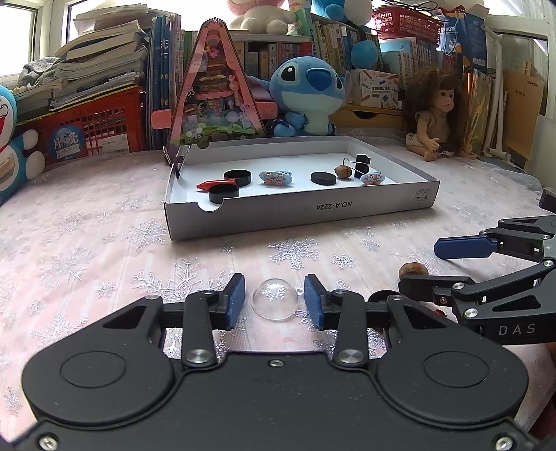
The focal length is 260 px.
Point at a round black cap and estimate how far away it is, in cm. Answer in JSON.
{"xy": [327, 179], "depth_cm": 32.1}
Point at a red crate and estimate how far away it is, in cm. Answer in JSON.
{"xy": [392, 20], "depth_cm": 51.6}
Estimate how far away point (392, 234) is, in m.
0.229
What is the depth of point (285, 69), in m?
0.412
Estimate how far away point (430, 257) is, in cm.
19.7
